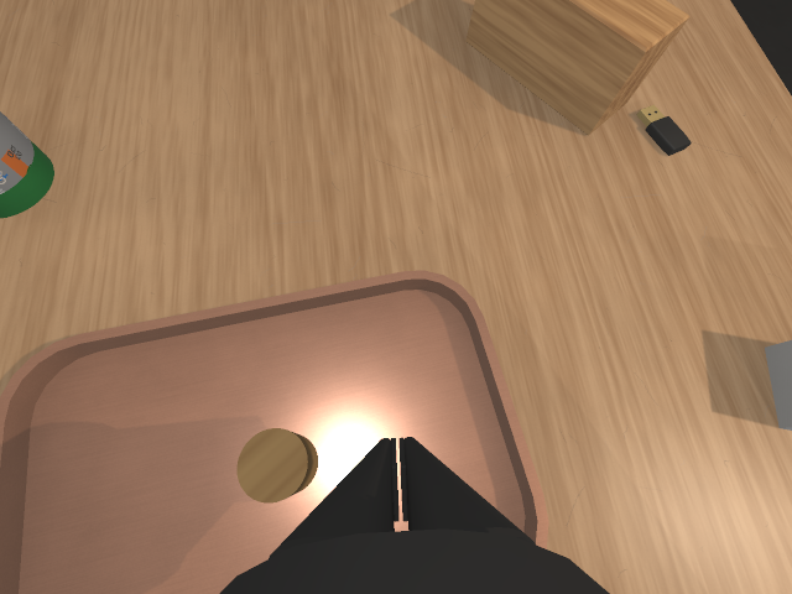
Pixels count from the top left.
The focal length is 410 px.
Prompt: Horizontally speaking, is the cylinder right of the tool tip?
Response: No

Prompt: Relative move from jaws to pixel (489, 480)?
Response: Right: 1.6 inches, down: 1.5 inches and forward: 1.9 inches

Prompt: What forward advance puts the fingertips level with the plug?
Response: Roughly 6.0 inches

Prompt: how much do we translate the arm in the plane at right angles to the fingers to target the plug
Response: Right: 6.7 inches and up: 5.2 inches

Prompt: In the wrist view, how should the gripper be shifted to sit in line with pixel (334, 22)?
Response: Left: 1.6 inches and up: 8.4 inches

